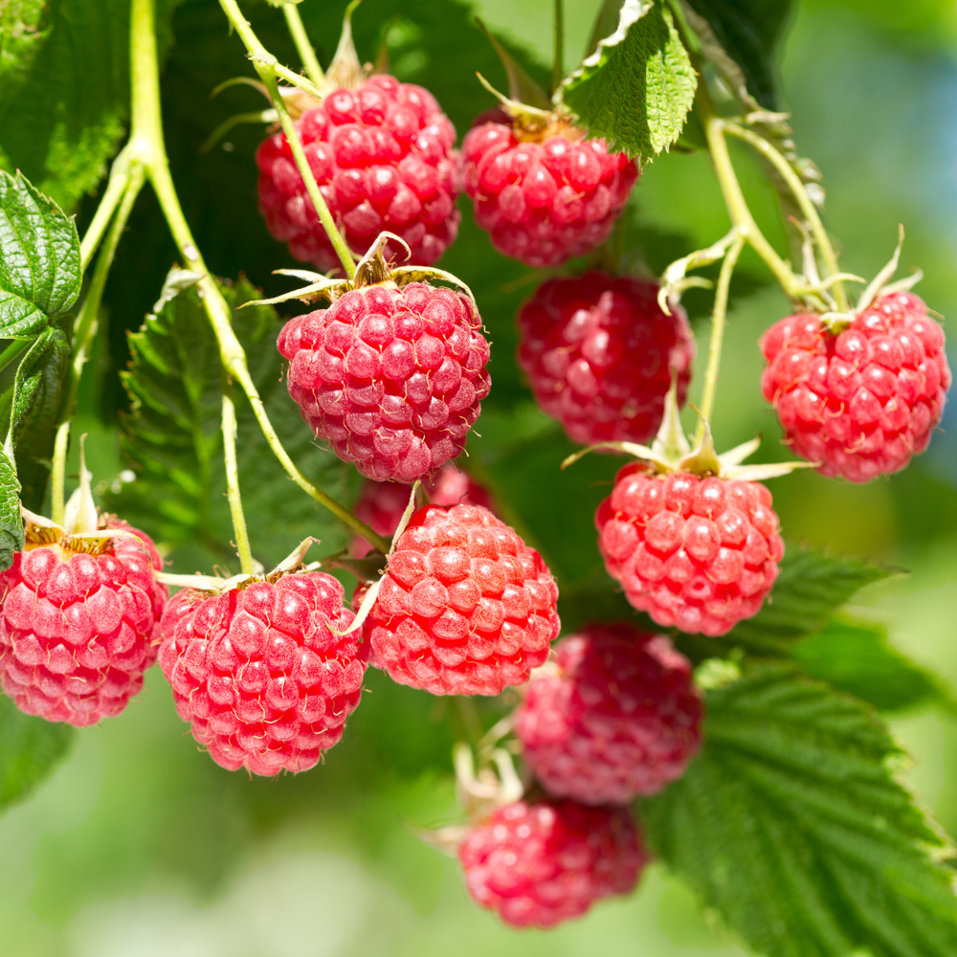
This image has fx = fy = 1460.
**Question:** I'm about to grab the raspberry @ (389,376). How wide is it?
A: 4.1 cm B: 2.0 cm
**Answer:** B

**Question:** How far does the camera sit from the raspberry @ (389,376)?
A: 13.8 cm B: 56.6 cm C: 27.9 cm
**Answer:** A

